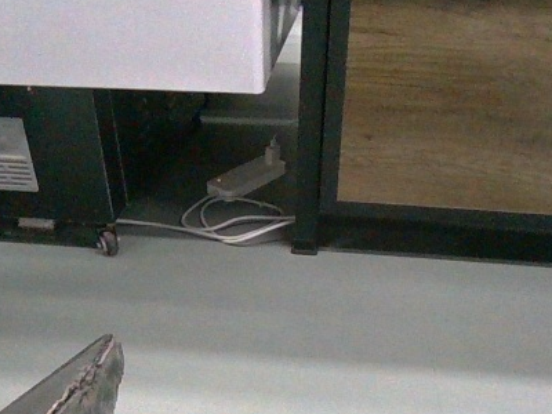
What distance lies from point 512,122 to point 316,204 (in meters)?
0.37

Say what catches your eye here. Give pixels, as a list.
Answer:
- floor (402, 305)

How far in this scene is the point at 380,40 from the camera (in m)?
0.87

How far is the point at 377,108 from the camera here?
92.3 centimetres

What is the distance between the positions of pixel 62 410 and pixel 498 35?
0.91 meters

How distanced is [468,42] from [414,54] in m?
0.08

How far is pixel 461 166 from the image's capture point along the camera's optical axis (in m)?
0.96

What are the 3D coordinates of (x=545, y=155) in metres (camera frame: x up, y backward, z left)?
(0.088, -0.929, -0.461)

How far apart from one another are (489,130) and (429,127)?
99 millimetres

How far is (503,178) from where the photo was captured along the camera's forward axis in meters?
0.96

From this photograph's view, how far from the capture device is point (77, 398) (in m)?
0.08

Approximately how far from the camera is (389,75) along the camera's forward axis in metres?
0.90

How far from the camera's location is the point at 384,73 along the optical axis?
89.5cm

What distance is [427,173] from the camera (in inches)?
38.23

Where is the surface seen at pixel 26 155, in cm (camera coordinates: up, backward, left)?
(9.7, -106.2, 47.3)
